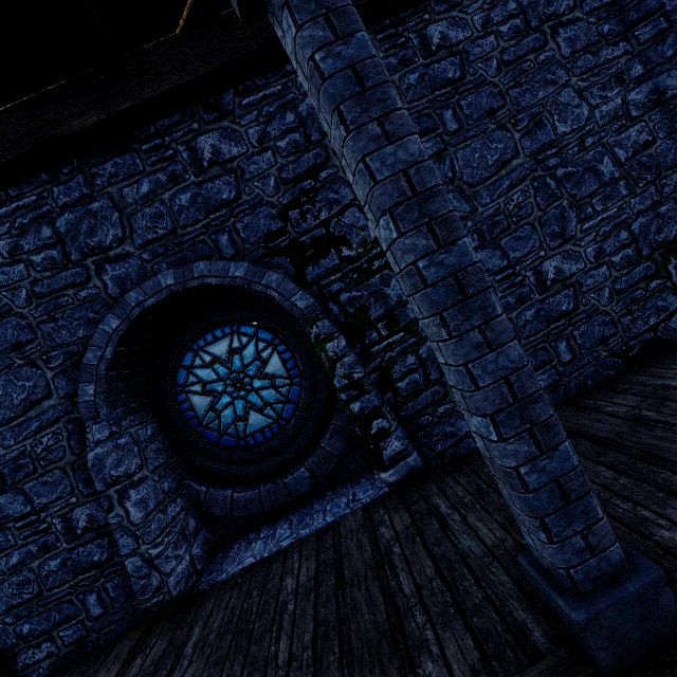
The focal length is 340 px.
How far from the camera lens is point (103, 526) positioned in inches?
171

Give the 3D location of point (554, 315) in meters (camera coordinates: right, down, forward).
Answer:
(3.00, -0.32, 4.70)

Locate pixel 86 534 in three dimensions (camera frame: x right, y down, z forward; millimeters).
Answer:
(-3232, 2513, 4336)

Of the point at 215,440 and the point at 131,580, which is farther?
the point at 215,440

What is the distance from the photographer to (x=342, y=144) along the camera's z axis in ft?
6.24

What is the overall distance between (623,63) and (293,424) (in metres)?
7.20

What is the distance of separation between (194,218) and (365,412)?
3.39m

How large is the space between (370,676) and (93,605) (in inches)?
161

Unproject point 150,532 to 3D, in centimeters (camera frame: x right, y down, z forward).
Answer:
(-232, 240, 418)

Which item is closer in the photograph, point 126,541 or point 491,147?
point 126,541

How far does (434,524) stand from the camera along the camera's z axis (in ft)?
11.5

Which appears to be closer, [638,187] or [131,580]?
[131,580]

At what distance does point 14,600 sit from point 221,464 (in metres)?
2.81

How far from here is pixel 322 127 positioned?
15.1 ft

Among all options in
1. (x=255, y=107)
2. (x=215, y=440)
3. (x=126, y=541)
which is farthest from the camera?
(x=215, y=440)

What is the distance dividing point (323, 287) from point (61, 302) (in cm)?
338

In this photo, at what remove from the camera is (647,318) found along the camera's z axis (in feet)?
15.6

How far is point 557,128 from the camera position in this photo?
4.75 m

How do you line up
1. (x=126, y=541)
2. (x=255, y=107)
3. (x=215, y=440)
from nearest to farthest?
(x=126, y=541) < (x=255, y=107) < (x=215, y=440)

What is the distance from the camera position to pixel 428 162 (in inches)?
71.2

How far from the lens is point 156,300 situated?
434 cm

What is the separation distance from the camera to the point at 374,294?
458 centimetres

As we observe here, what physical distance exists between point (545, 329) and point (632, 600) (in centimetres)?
356
